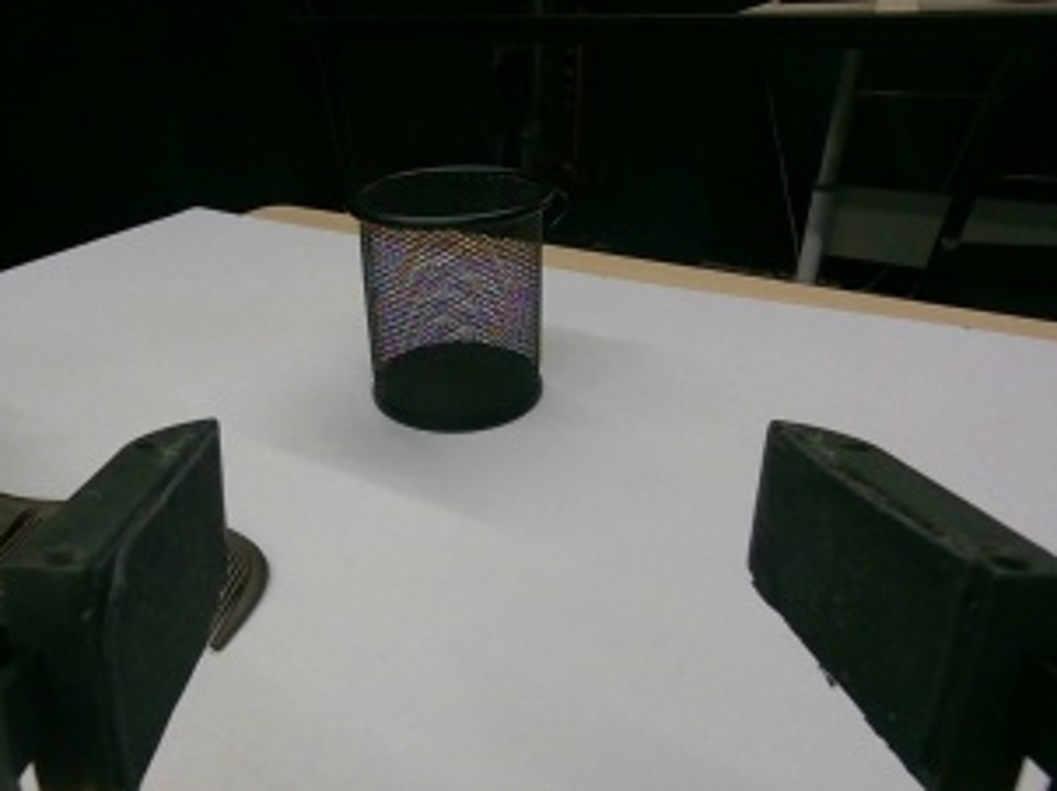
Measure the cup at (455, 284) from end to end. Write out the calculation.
True span ≈ 12.2 cm
Edges: (455, 169), (455, 428)
Apparent span = 428 − 169 = 259 px
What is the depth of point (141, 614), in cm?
7.0
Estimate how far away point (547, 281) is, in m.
0.495
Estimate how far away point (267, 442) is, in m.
0.347
